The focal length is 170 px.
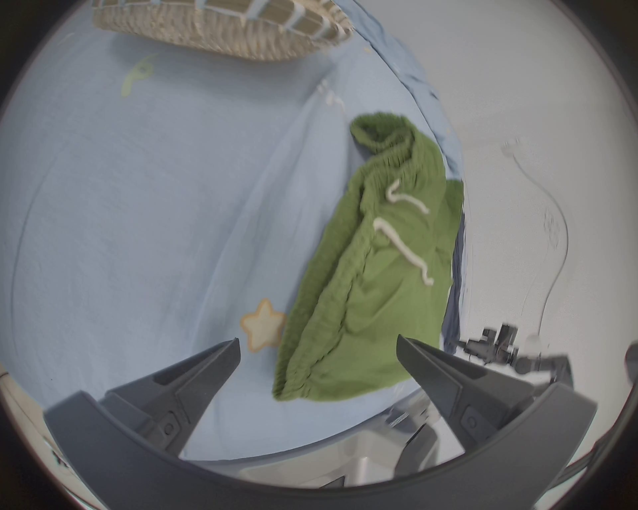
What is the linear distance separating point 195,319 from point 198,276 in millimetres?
26

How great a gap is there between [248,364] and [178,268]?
79 millimetres

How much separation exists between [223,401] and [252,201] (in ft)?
0.467

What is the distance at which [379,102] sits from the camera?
245 millimetres

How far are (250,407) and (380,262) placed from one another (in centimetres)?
16.8

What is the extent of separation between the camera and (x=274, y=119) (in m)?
0.118

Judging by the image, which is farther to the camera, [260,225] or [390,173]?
[390,173]

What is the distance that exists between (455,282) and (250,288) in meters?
0.703

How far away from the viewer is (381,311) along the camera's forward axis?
0.155 m

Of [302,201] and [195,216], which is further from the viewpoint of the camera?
[302,201]

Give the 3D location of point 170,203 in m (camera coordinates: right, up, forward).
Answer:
(-0.085, 0.030, 0.078)

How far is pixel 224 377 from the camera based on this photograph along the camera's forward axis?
0.068 meters

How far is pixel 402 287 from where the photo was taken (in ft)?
0.601

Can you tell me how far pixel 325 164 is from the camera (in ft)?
0.507

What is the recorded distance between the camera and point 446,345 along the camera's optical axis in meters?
0.486

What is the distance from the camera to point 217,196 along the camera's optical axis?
9.5cm

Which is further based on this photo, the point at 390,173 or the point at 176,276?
the point at 390,173

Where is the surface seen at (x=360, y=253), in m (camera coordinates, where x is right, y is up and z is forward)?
(0.033, 0.002, 0.137)

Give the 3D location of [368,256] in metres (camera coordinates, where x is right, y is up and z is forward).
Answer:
(0.044, 0.000, 0.150)

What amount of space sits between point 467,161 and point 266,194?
1.556 meters

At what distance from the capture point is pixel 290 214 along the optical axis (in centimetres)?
13.0

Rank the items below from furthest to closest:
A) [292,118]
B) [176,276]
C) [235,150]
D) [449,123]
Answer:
[449,123] → [292,118] → [235,150] → [176,276]

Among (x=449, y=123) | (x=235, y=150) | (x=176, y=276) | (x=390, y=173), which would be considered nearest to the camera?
(x=176, y=276)
